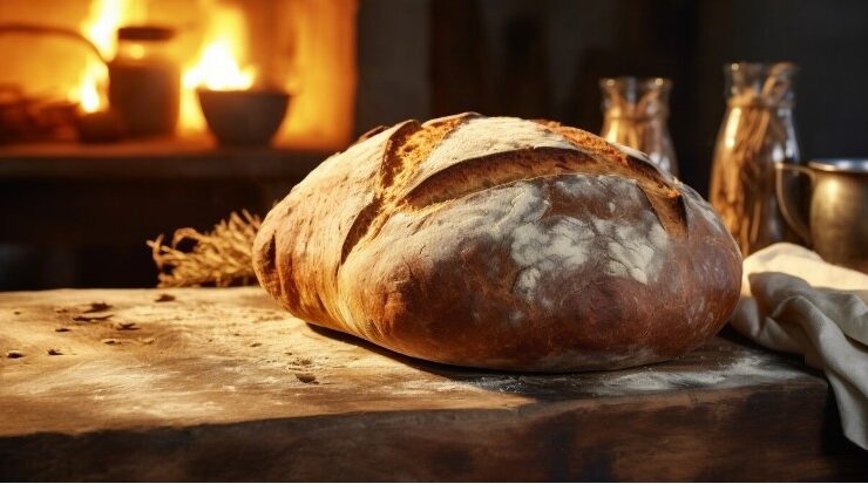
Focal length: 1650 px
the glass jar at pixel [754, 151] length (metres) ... 0.16
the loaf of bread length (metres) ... 0.31
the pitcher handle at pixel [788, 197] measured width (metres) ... 0.03
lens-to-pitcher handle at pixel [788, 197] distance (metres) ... 1.36
